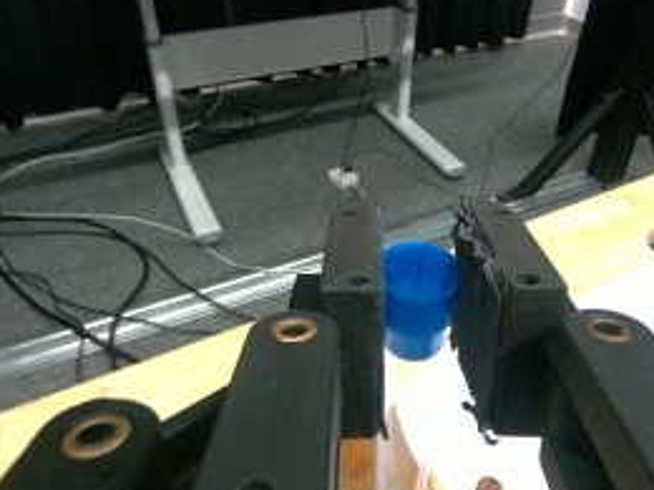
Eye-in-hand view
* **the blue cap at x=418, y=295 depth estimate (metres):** 0.092
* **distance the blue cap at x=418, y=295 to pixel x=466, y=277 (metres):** 0.009
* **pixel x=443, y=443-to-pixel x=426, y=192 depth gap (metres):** 1.281
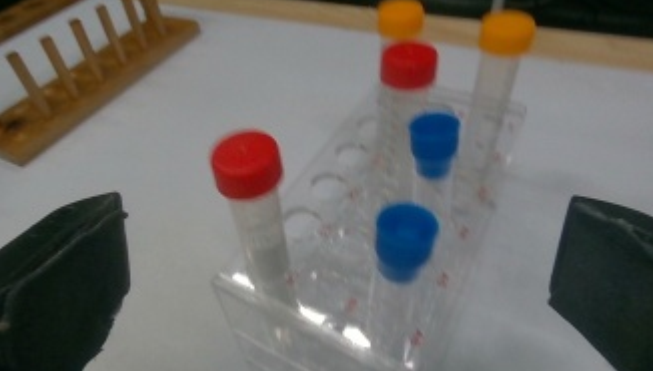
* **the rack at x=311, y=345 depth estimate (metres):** 0.153
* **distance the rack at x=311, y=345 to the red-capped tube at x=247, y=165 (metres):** 0.072
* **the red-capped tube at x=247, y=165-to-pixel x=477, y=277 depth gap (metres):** 0.115
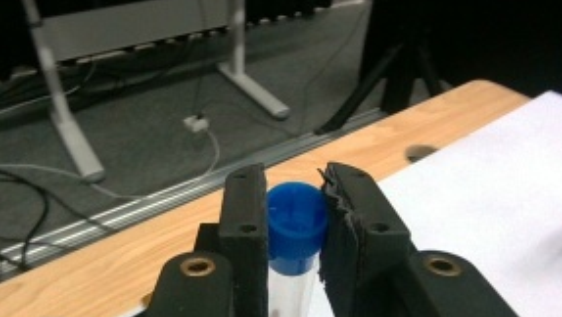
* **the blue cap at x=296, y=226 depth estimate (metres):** 0.093
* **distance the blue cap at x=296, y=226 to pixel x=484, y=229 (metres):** 0.355
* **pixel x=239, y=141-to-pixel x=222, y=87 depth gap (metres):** 0.314
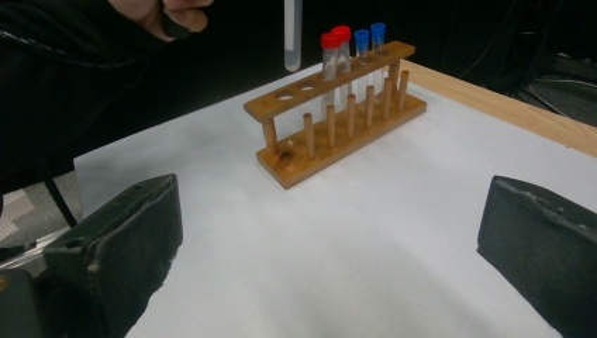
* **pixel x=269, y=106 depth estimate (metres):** 0.326
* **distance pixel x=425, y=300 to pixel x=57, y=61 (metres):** 0.375
